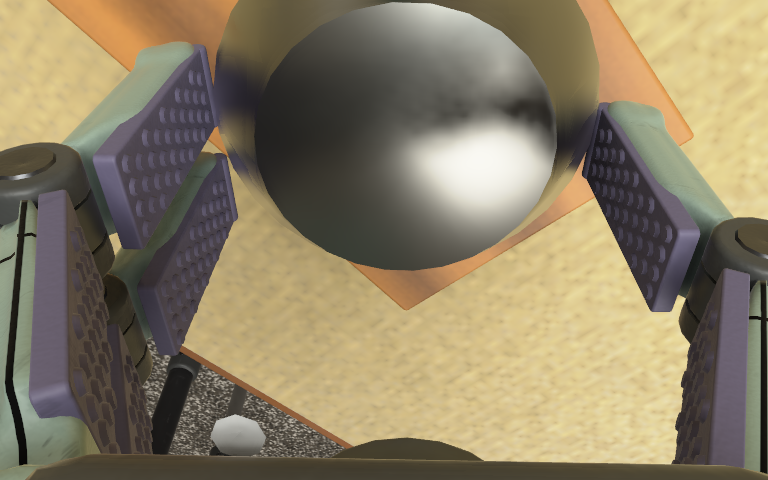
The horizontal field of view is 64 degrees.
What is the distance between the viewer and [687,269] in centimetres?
10.8

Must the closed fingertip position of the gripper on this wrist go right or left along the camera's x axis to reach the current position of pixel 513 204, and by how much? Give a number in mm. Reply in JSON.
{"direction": "right", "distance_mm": 23}

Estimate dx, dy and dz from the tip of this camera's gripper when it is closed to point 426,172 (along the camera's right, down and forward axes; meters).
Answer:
(0.004, 0.002, -0.011)

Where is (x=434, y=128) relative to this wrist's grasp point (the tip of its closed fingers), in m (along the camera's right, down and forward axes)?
(0.005, -0.005, -0.016)

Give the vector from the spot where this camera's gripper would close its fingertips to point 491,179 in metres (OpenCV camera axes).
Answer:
(0.017, 0.004, -0.009)

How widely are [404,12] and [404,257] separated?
54 millimetres

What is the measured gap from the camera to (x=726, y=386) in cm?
7.3

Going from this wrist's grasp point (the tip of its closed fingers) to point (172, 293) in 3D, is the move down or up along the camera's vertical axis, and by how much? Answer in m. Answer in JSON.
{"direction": "down", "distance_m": 0.026}

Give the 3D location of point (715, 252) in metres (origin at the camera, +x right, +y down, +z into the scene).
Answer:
(0.050, 0.002, 0.094)

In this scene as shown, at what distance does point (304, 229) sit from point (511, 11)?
61 mm

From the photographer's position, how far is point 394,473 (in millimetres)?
23

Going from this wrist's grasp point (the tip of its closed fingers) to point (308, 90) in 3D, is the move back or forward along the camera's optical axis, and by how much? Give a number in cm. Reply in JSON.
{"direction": "back", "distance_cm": 1.8}

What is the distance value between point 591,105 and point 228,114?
0.076m

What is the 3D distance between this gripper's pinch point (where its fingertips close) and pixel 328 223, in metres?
0.020

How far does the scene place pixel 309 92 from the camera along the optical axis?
0.375ft

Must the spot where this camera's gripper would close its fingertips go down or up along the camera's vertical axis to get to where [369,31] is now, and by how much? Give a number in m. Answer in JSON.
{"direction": "up", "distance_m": 0.021}

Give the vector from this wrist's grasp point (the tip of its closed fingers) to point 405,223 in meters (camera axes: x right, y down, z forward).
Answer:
(0.000, 0.012, -0.002)

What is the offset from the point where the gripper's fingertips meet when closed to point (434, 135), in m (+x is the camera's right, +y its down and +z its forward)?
(0.005, -0.004, -0.016)

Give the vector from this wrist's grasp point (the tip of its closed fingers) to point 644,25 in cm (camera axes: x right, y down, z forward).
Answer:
(8.2, -5.5, 7.2)

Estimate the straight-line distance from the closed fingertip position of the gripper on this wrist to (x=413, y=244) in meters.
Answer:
0.017
